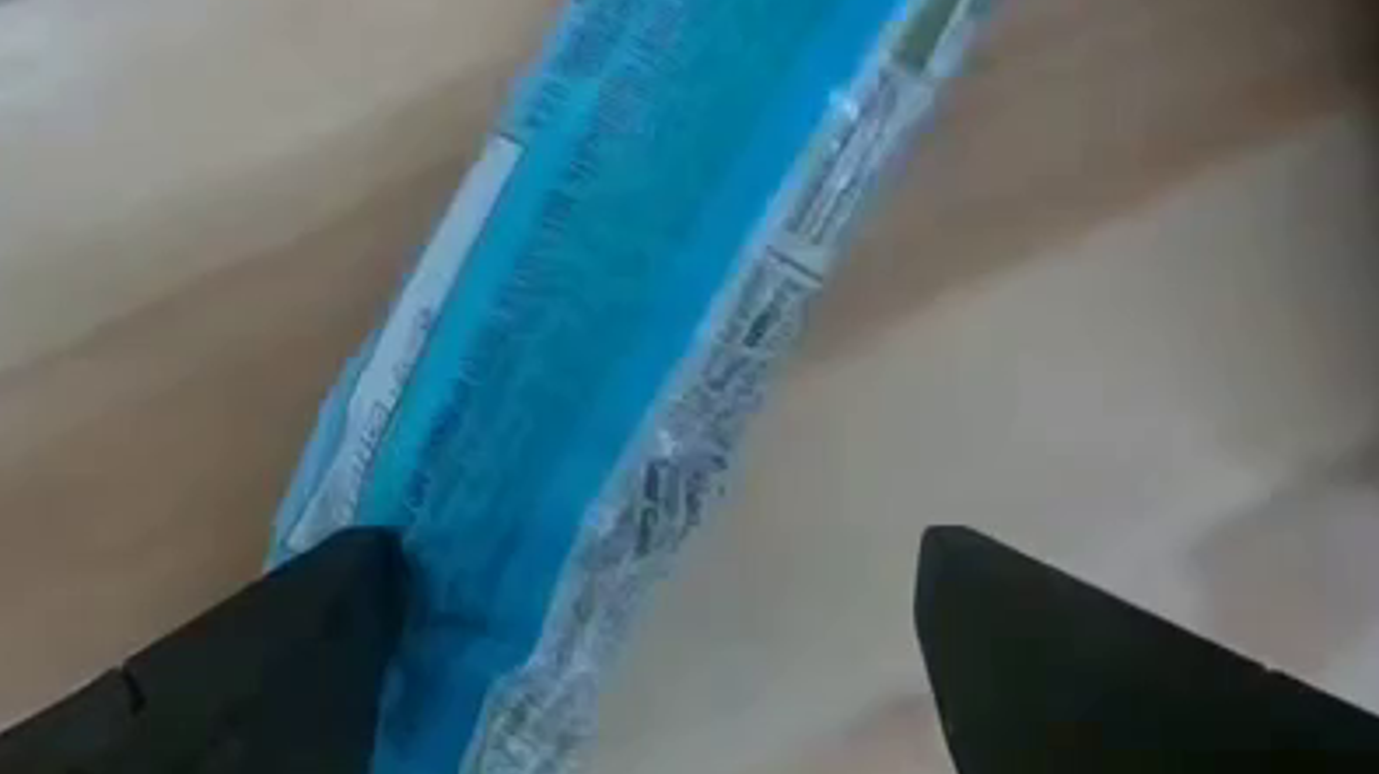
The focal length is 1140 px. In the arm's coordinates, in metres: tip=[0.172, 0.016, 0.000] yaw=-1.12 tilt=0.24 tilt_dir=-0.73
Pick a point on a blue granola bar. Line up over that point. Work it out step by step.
Blue granola bar: pixel (666, 267)
Going straight down, the gripper lands at: (599, 494)
Offset right in the picture ~ 0.000 m
Offset up in the picture ~ 0.029 m
Picture right, in the arm's axes = (cos(yaw), sin(yaw)) = (cos(-1.12), sin(-1.12)) = (0.436, -0.900)
Picture up, in the arm's axes = (-sin(yaw), cos(yaw)) = (0.900, 0.436)
Move = offset right * picture right + offset up * picture up = 0.000 * (0.436, -0.900) + 0.029 * (0.900, 0.436) = (0.026, 0.013) m
New position = tip + move = (0.172, 0.016) + (0.026, 0.013) = (0.198, 0.029) m
Distance to move = sqrt(0.026**2 + 0.013**2) = 0.029 m
Lined up to begin with (within 0.02 m)? 0.029 >= 0.02, so no
